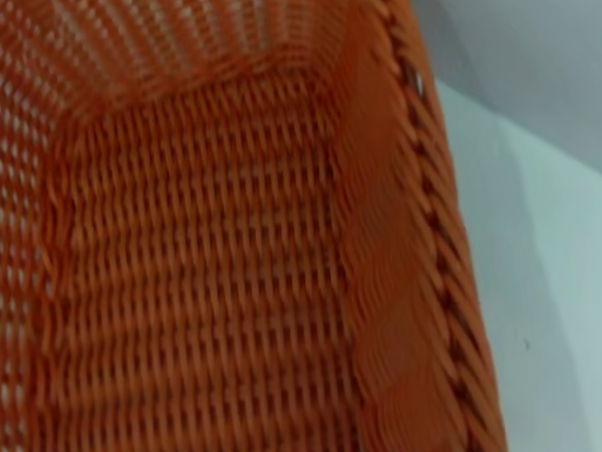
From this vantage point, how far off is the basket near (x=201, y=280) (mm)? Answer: 285 millimeters from the camera.
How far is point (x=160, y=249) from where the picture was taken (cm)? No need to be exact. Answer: Looks like 29 centimeters.
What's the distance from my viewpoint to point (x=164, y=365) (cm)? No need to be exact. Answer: Close to 27 centimeters.
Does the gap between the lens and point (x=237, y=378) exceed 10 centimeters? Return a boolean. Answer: True
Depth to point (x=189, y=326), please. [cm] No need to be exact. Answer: Roughly 28 centimeters from the viewpoint.
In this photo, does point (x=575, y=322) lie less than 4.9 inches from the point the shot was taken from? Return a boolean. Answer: False
